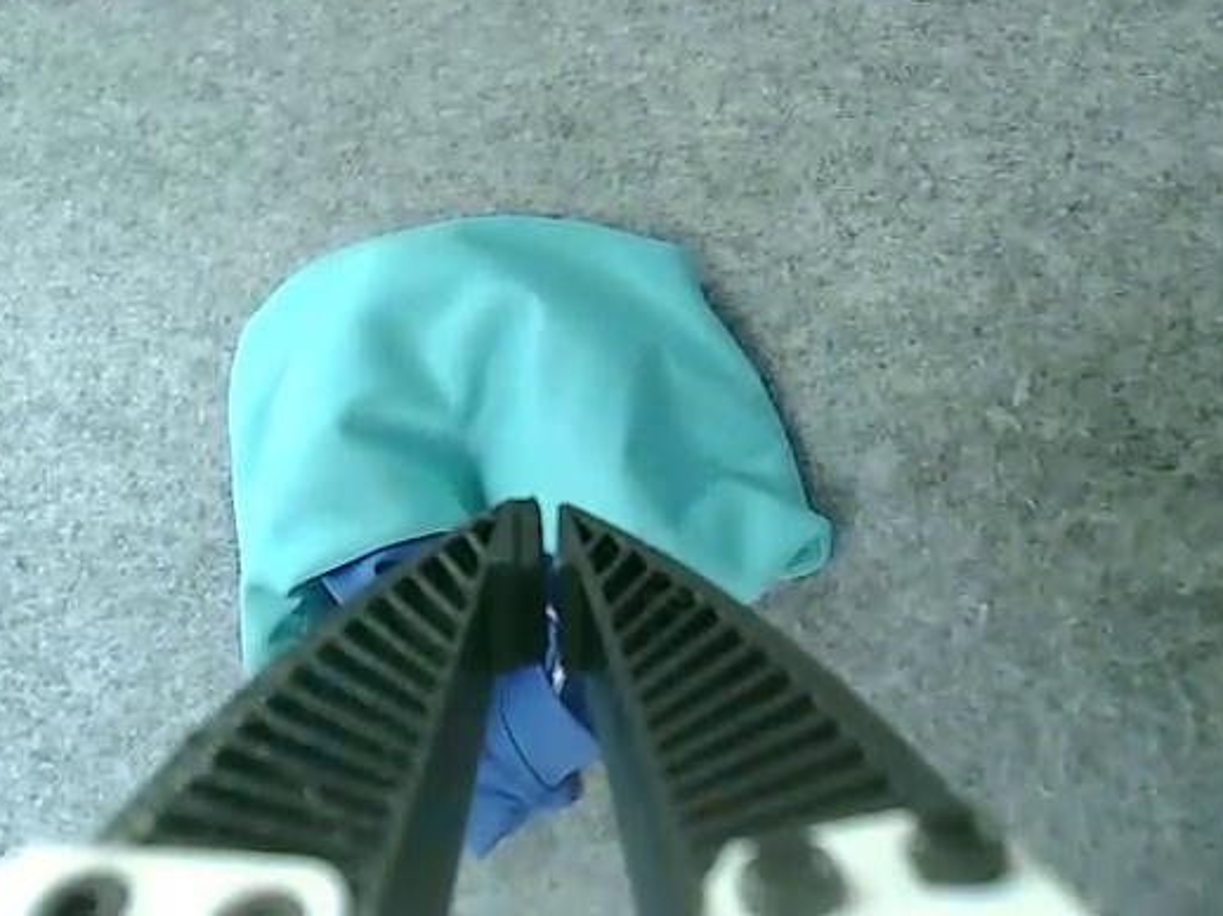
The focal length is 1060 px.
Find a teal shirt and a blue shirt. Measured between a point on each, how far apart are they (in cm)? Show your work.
Teal shirt: at (445, 371), depth ≈ 30.0 cm
Blue shirt: at (539, 740), depth ≈ 28.7 cm
Offset in the image plane ≈ 10.2 cm
Depth offset = 30.0 − 28.7 = 1.3 cm
Distance = √(offset in the image plane² + depth offset²) = √(10.2² + 1.3²) = 10.3 cm
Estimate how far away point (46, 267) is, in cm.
43.0
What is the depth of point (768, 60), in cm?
38.6
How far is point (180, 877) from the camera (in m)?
0.07
